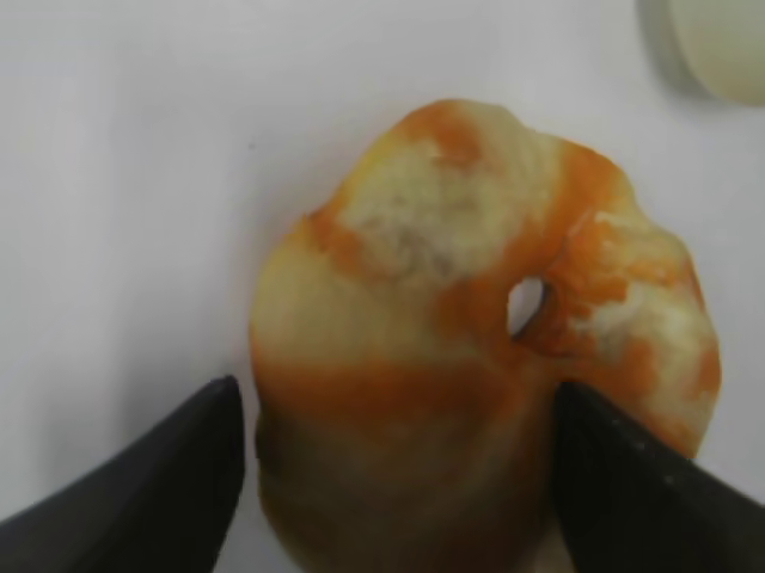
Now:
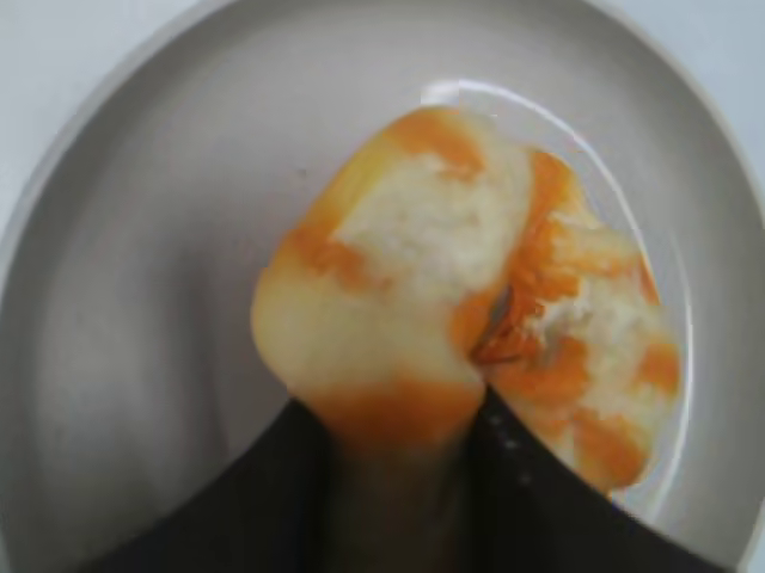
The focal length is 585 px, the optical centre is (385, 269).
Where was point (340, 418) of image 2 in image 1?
moved
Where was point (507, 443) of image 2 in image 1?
on the gripper
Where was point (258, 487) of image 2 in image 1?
on the gripper
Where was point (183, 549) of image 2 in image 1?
on the gripper
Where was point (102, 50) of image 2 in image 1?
out of view
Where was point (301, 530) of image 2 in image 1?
on the gripper
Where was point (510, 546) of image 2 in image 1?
on the gripper
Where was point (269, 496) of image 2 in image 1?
on the gripper
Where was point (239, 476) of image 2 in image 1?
on the gripper
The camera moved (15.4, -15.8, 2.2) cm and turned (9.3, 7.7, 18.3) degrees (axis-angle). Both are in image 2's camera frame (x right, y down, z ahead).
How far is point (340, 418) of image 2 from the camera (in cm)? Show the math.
Match in image 1: it moved, so can't triangulate
Depth: about 9.6 cm
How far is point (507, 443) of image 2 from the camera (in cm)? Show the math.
Match in image 1: it moves with the camera, so can't triangulate
Depth: about 9.5 cm
